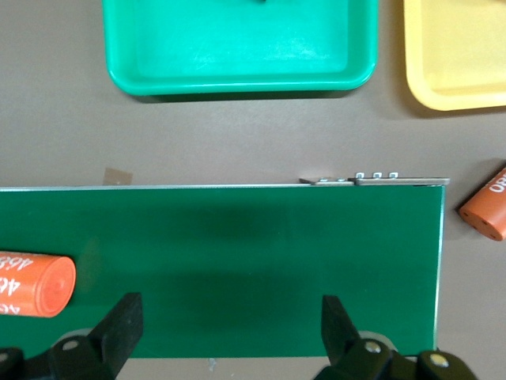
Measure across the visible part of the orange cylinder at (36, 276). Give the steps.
Actual size: about 4.7 cm
Edge pixels: (34, 316), (38, 254)
Size in the image = sqrt((38 - 34)^2 + (316 - 254)^2) = 62 px
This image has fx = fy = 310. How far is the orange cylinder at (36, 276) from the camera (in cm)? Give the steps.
Distance = focal length * actual size / size in the image = 310 * 4.7 / 62 = 23.5 cm
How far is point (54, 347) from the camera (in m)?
0.103
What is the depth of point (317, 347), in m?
0.263
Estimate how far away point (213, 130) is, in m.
0.314
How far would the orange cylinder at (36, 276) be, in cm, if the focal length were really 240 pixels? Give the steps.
Distance = focal length * actual size / size in the image = 240 * 4.7 / 62 = 18.2 cm
